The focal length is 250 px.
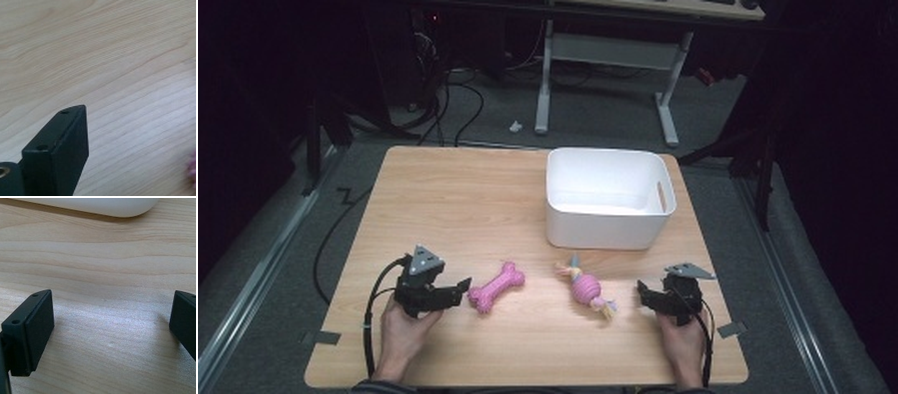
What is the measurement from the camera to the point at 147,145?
6.57 inches

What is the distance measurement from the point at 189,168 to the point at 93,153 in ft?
0.208

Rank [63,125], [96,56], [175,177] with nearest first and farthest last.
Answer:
[63,125], [175,177], [96,56]

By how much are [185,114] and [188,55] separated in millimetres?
61

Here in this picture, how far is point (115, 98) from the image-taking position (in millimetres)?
190

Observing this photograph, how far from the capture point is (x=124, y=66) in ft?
0.679

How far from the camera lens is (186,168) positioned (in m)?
0.156

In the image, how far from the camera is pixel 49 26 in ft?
0.779

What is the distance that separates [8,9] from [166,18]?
0.151 metres

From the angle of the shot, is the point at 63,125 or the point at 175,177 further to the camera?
the point at 175,177

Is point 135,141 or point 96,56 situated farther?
point 96,56

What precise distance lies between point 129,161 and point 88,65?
0.088 m

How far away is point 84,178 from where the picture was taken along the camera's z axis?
0.520ft

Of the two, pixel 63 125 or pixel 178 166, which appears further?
pixel 178 166

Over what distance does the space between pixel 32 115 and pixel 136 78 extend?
83mm

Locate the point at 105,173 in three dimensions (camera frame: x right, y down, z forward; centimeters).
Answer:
(0.5, 4.9, 15.9)

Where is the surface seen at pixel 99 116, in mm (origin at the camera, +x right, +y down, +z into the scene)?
(2, 14, 182)

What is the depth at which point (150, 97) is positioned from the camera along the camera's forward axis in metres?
0.188

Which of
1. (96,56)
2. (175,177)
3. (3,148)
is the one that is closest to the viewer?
(175,177)

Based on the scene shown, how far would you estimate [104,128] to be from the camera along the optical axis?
0.177 m

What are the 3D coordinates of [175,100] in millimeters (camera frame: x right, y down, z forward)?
(60, 2, 185)

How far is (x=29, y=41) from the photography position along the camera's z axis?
22.8 centimetres
